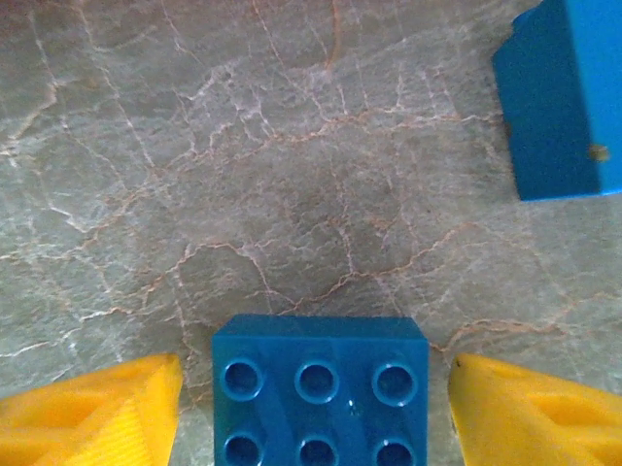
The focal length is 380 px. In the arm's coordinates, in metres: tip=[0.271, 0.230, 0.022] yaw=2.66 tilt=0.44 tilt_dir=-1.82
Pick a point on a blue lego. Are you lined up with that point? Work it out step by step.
Blue lego: at (321, 408)
Where the gripper would land: (316, 372)
Offset right in the image ~ 0.003 m
Offset up in the image ~ -0.001 m
Image right, in the arm's axes = (cos(yaw), sin(yaw)) = (cos(2.66), sin(2.66)) = (-0.886, 0.463)
Image up, in the arm's axes = (-sin(yaw), cos(yaw)) = (-0.463, -0.886)
Move = offset right * image right + offset up * image up = 0.003 * (-0.886, 0.463) + (-0.001) * (-0.463, -0.886) = (-0.002, 0.002) m
Goal = tip + move = (0.271, 0.230) + (-0.002, 0.002) = (0.269, 0.232) m
Length of the move = sqrt((-0.002)**2 + 0.002**2) = 0.003 m
Lined up (within 0.02 m)? 0.003 < 0.02, so yes
